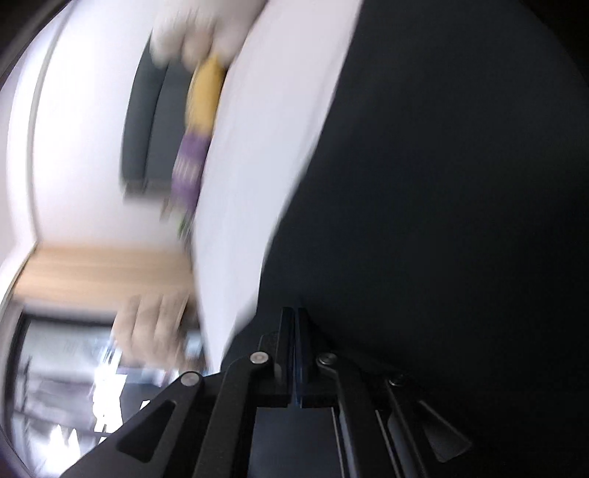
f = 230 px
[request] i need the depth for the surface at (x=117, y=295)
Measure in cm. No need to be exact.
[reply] 151 cm
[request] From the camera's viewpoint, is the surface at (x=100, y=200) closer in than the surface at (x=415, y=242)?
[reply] nope
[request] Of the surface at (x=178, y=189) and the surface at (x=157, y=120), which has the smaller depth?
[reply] the surface at (x=178, y=189)
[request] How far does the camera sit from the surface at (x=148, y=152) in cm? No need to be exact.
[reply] 167 cm
